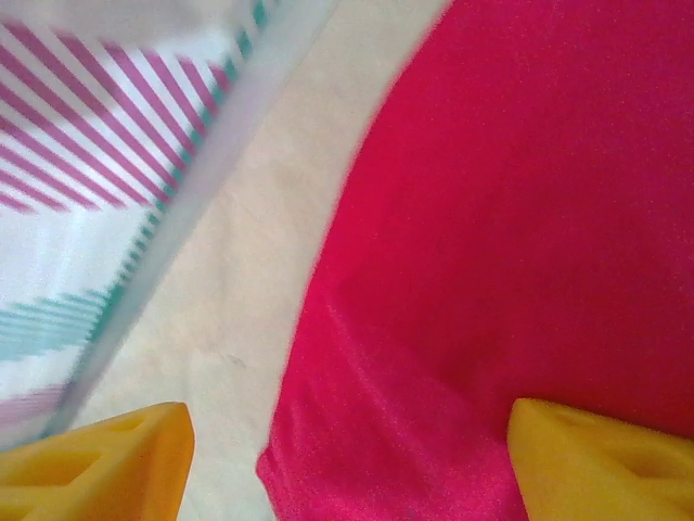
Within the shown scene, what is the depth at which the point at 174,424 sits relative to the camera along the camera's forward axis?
85mm

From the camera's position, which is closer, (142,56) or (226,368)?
(142,56)

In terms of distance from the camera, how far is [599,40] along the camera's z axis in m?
0.07

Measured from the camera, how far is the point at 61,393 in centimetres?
39.9

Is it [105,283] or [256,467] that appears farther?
[105,283]

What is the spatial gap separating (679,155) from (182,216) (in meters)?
0.17

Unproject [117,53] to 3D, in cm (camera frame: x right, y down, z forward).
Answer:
(-7.2, -6.6, 13.5)

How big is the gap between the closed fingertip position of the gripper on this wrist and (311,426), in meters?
0.05

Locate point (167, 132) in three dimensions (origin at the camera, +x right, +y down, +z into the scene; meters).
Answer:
(-0.071, -0.053, 0.173)

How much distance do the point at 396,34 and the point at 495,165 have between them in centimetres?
4.1

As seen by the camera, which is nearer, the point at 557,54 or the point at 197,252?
the point at 557,54

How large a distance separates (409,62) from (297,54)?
0.04m

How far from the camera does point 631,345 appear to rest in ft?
0.26

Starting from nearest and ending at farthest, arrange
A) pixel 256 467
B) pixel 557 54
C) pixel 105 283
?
pixel 557 54 → pixel 256 467 → pixel 105 283

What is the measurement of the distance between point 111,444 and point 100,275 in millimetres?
205

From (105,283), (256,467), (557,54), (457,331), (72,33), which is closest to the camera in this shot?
(557,54)

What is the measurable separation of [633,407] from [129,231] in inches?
8.81

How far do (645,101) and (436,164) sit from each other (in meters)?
0.04

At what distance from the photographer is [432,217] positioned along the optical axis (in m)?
0.10

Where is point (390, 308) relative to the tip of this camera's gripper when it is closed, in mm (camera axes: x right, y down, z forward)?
(11, -23, 20)

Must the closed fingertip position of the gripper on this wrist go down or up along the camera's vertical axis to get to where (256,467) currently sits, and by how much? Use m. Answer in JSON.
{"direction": "down", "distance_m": 0.048}

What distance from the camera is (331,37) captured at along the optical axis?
11.3cm

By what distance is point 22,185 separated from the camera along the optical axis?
16.2cm

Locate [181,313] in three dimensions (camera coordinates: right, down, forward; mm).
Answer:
(-73, 23, 194)

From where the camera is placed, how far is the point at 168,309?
20.3cm

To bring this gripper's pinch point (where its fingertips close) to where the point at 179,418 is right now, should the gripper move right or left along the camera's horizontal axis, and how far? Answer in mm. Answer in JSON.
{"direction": "left", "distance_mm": 35}

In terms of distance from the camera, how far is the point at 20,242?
0.623 feet
